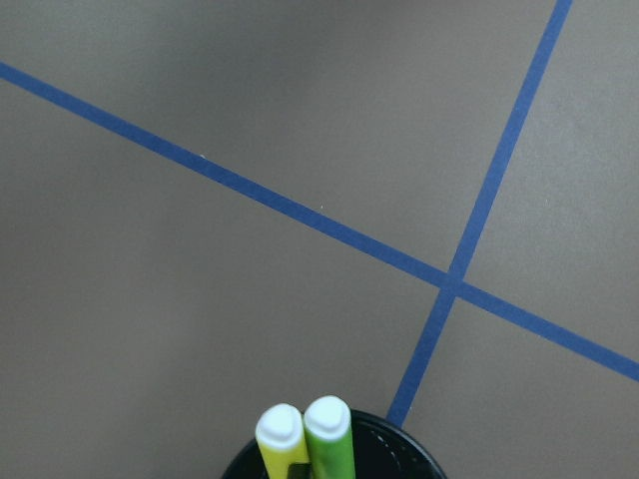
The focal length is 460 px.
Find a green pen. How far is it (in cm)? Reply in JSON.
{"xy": [326, 416], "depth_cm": 16.1}
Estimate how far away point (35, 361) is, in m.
0.260
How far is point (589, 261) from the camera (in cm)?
27.6
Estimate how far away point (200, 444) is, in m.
0.251
